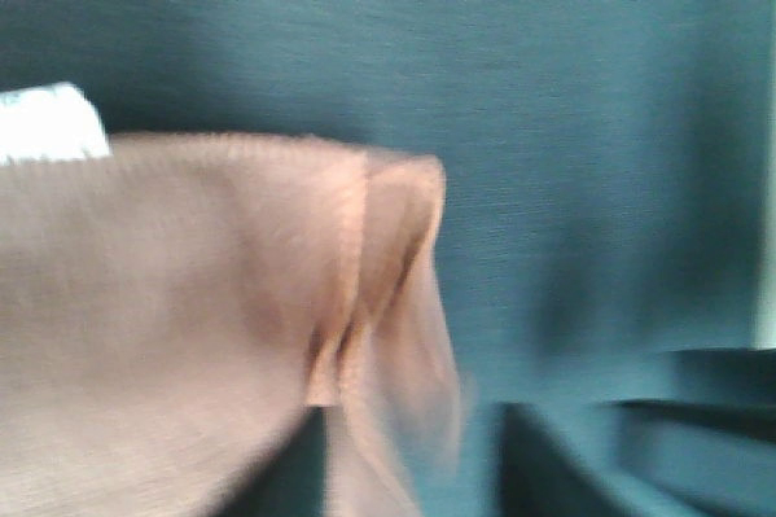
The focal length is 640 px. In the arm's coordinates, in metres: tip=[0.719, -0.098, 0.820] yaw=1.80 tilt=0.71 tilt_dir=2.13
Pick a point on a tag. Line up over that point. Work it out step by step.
Tag: at (49, 123)
Spot straight below the gripper: (223, 357)
Gap right in the picture ≈ -0.040 m
Gap up in the picture ≈ 0.062 m
Picture right, in the arm's axes = (cos(yaw), sin(yaw)) = (cos(1.80), sin(1.80)) = (-0.227, 0.974)
Picture up, in the arm's axes = (-sin(yaw), cos(yaw)) = (-0.974, -0.227)
Move = gap right × picture right + gap up × picture up = -0.040 × (-0.227, 0.974) + 0.062 × (-0.974, -0.227) = (-0.051, -0.053) m
Goal = tip + move = (0.719, -0.098) + (-0.051, -0.053) = (0.668, -0.151) m
Length of the move = √((-0.051)² + (-0.053)²) = 0.074 m
Lined up before the move (within 0.02 m)? 0.074 ≥ 0.02, so no
